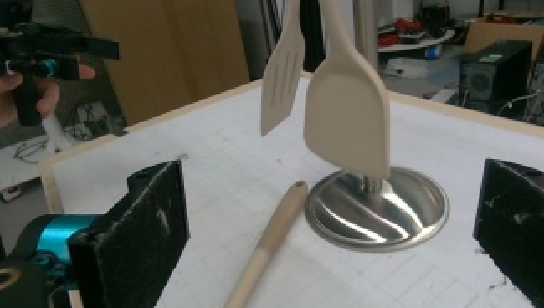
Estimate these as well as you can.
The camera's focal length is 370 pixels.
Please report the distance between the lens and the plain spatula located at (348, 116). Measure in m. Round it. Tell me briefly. It's about 0.3 metres away.
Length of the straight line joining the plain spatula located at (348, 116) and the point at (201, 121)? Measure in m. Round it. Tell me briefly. It comes to 0.4 metres.
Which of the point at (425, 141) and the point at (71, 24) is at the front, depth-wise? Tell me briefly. Pretty sure it's the point at (425, 141).
